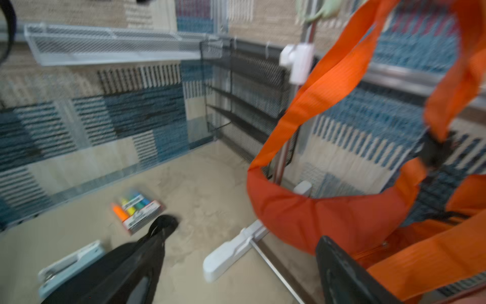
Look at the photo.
Centering the tool tip on the black bag at (120,279) calls for a sideways translation of 0.05 m to the left.
Centering the tool tip on the strap at (336,75) calls for a sideways translation of 0.12 m to the right.
Along where the gripper points, the separation between its tips and the strap at (336,75) is 0.17 m.
